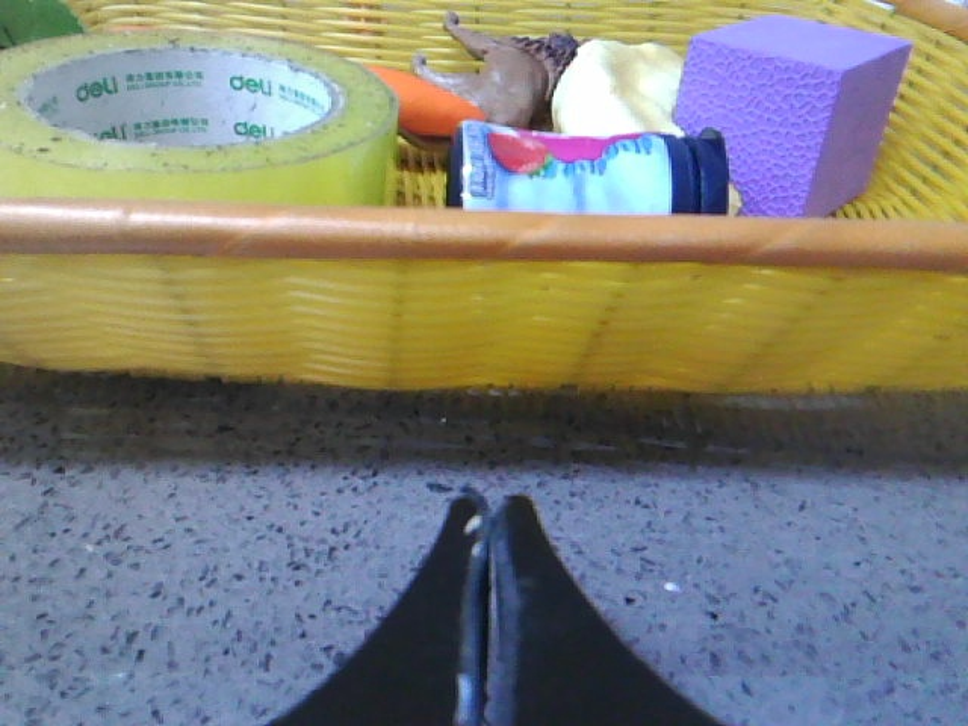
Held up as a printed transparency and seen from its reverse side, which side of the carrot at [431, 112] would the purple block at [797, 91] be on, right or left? left
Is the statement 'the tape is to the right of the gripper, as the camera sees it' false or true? false
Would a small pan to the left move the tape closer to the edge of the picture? no
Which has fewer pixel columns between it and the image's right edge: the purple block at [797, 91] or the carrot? the purple block
